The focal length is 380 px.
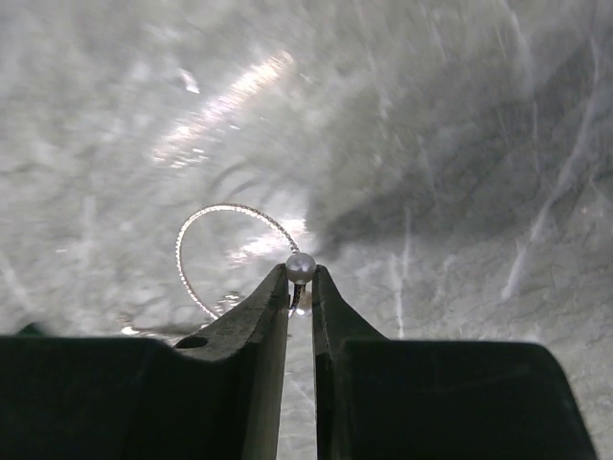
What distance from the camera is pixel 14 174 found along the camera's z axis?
18.7cm

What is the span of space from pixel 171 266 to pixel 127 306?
1.86 inches

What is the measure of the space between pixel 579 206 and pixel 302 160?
0.340 feet

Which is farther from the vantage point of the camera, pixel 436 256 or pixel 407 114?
pixel 436 256

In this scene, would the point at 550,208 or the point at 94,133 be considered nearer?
the point at 550,208

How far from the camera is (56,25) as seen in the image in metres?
0.15

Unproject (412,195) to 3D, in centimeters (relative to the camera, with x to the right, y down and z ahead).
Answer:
(3.8, -1.2, 14.7)

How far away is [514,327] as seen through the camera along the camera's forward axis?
0.538ft

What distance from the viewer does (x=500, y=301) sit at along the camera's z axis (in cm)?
16.0

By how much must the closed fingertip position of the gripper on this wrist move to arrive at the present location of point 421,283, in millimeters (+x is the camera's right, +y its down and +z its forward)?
(52, 6, 15)

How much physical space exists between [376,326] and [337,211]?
6.2 centimetres

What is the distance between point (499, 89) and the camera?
12.3 cm

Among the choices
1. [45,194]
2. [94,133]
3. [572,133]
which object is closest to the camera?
[572,133]

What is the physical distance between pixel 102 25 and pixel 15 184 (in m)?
0.10

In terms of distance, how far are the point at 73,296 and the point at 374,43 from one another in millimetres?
215

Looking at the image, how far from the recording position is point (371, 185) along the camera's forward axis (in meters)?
0.15

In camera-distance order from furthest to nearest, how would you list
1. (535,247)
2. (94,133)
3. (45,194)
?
(45,194) → (94,133) → (535,247)

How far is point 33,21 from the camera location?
0.15 metres

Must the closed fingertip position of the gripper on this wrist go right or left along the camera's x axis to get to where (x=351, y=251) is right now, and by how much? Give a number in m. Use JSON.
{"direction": "right", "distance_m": 0.022}

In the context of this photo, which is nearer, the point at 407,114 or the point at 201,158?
the point at 407,114

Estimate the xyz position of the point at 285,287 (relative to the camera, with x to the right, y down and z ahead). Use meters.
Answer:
(-0.009, 0.019, 0.119)

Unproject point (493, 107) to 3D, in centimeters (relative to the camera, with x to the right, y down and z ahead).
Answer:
(6.1, -4.0, 12.6)

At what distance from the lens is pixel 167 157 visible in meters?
0.16

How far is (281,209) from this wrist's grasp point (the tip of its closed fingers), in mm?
31

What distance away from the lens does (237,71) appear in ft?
0.46

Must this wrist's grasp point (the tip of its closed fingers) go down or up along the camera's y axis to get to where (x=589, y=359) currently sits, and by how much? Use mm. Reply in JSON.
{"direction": "down", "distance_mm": 39}

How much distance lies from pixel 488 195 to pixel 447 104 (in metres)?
0.04
